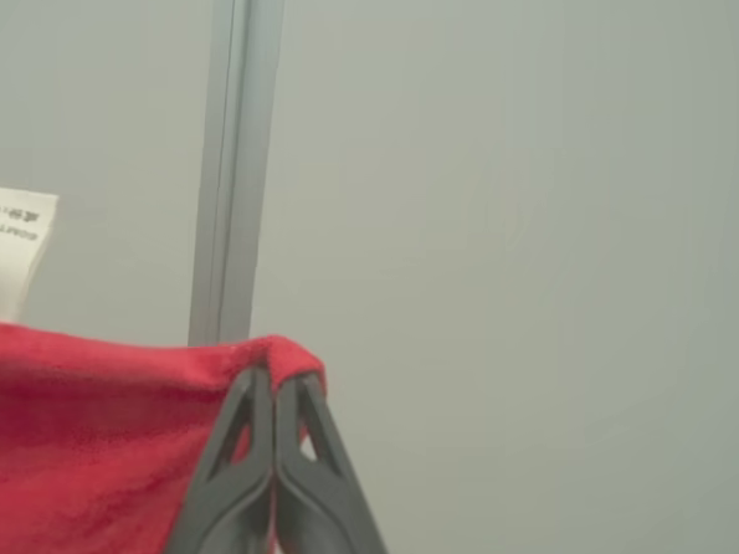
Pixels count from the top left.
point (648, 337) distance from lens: 47.9 cm
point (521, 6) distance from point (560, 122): 8.9 cm
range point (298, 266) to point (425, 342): 12.5 cm
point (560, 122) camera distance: 48.4 cm
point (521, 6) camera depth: 48.5 cm
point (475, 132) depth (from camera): 49.6 cm
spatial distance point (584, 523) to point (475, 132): 31.4 cm
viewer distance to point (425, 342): 51.1 cm
